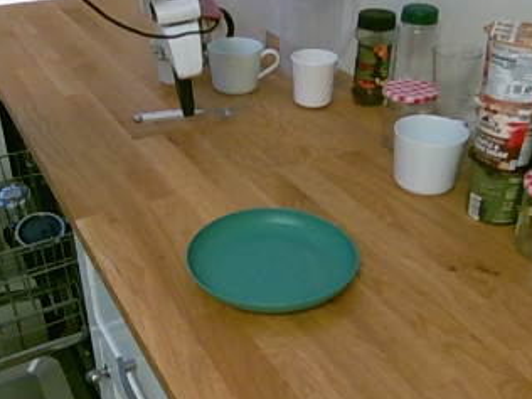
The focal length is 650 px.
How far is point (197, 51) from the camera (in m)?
0.93
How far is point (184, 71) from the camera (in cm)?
94.1
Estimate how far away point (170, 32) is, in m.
0.92
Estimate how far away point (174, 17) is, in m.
0.91
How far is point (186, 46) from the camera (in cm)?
92.4
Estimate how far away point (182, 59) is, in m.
0.93
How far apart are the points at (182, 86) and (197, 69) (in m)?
0.10
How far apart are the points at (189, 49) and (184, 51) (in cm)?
0.8
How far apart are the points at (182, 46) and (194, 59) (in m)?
0.03
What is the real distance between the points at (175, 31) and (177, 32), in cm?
0.3
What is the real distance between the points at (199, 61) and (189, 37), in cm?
3.6
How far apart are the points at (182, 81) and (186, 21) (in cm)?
13.3
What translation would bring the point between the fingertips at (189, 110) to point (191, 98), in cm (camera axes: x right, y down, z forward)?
0.5, -1.4, -2.7
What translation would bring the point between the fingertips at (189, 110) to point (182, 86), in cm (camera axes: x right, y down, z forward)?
-0.6, -2.9, -4.6
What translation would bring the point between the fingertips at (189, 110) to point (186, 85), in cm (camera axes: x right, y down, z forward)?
-0.1, -3.2, -4.7
